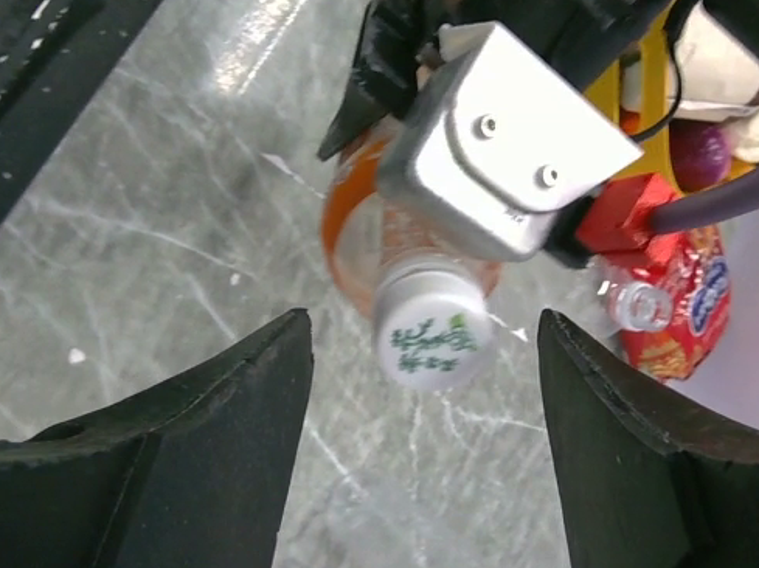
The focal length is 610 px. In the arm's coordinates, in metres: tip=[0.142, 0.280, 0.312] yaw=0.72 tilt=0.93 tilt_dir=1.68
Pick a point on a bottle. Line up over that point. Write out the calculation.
Bottle: at (421, 292)
Where the gripper would land: (417, 323)
Gap right in the image ≈ 0.002 m
Gap up in the image ≈ 0.007 m
Image right, in the arm's axes = (cos(yaw), sin(yaw)) = (cos(0.72), sin(0.72)) = (0.752, 0.659)
Image up, in the arm's axes = (-sin(yaw), cos(yaw)) = (-0.659, 0.752)
Move = gap right * image right + gap up * image up = 0.002 * (0.752, 0.659) + 0.007 * (-0.659, 0.752) = (-0.003, 0.007) m
Goal = tip + move = (0.142, 0.280) + (-0.003, 0.007) = (0.139, 0.287) m
Distance to move = sqrt((-0.003)^2 + 0.007^2) = 0.008 m
Lined up already (within 0.02 m)? 0.008 < 0.02, so yes
